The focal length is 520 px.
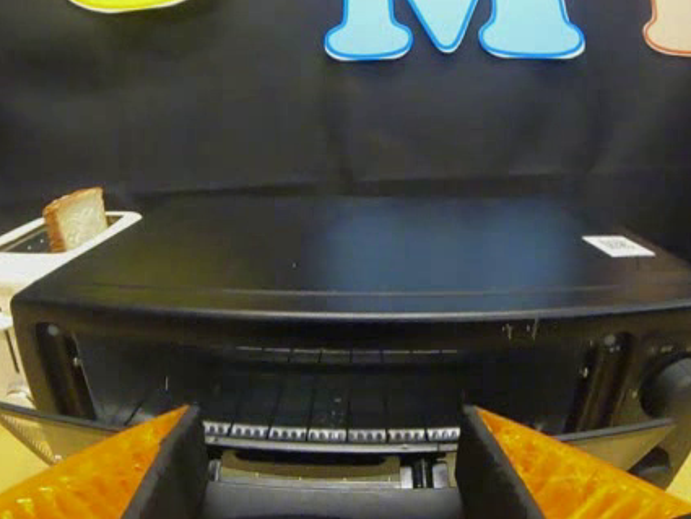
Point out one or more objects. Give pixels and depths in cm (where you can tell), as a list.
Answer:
- oven door (327, 511)
- white pop-up toaster (2, 300)
- boxy black oven (394, 292): 21.8 cm

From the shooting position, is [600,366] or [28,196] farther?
[28,196]

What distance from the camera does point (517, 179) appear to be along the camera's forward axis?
0.678 metres

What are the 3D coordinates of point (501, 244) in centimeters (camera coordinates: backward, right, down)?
(-28.0, 8.6, -0.8)

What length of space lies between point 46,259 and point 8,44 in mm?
492

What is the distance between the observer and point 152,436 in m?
0.128

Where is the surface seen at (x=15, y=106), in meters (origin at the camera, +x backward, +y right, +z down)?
(-0.598, -0.466, -0.232)

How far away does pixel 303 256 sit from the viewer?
10.66 inches

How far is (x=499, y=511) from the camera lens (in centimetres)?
10.7

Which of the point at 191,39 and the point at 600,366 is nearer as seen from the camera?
the point at 600,366

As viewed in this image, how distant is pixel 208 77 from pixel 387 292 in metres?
0.520

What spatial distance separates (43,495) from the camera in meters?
0.090

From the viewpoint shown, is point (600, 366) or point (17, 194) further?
point (17, 194)

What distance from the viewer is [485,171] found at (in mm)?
673

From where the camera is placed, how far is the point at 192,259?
0.269 m

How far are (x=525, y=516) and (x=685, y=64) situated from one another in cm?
83.6

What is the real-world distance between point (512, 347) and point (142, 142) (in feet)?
1.925

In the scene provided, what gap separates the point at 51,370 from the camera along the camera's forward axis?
0.707ft
